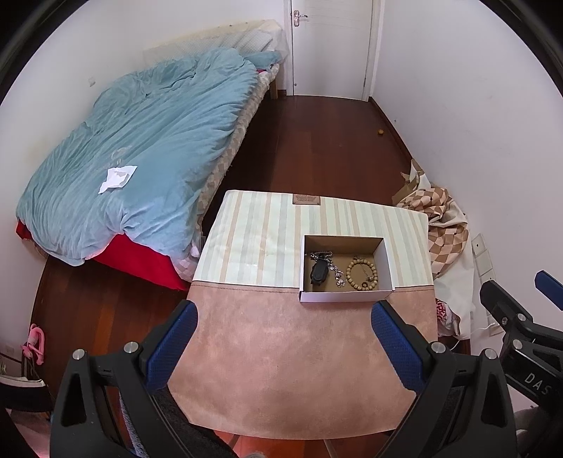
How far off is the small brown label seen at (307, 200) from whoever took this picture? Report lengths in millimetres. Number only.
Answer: 582
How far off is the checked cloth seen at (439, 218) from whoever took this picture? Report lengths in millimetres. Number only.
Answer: 762
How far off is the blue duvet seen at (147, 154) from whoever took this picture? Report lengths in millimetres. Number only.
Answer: 486
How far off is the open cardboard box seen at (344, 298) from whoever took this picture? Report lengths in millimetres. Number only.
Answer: 390
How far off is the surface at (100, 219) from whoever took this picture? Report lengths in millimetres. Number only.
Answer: 401
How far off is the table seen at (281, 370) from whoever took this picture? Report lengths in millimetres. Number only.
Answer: 344
